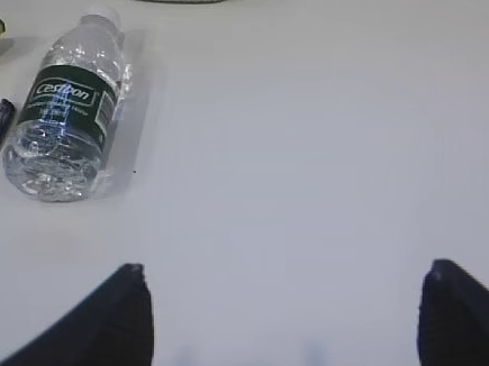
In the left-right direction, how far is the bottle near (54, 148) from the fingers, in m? Should be 0.145 meters left.
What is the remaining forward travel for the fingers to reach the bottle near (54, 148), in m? Estimated 0.239 meters.
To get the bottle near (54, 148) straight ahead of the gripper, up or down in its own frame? Go down.
